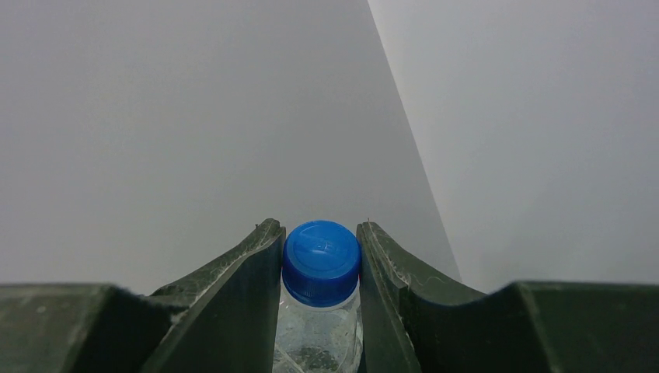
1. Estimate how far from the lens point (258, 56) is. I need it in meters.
0.411 meters
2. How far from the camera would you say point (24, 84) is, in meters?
0.324 meters
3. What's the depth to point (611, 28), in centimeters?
24.6 centimeters
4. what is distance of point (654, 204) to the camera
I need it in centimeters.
28.0 centimeters
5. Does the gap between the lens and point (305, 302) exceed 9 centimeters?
yes
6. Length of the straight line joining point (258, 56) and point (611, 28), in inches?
13.4 inches
